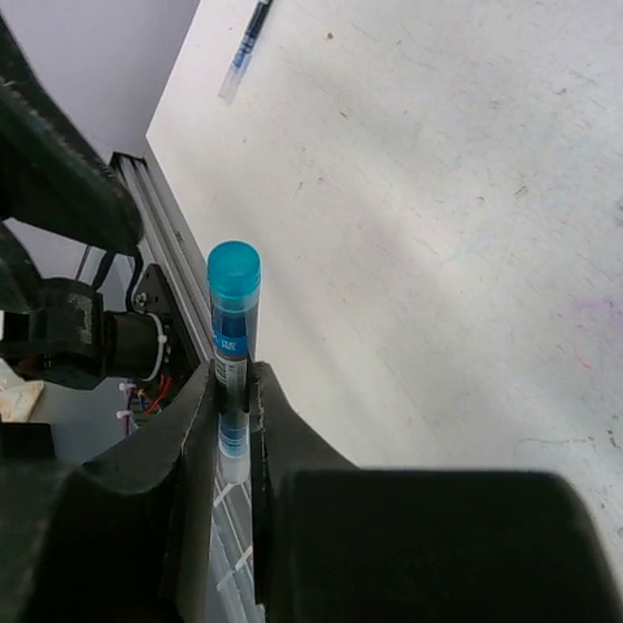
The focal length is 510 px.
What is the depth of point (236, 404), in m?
0.14
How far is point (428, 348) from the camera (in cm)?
26.2
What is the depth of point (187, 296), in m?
0.50
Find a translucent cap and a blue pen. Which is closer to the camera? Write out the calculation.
Translucent cap: pixel (234, 271), depth ~ 9.1 cm
Blue pen: pixel (236, 72), depth ~ 45.5 cm
Compare the depths: 9.1 < 45.5
Closer: translucent cap
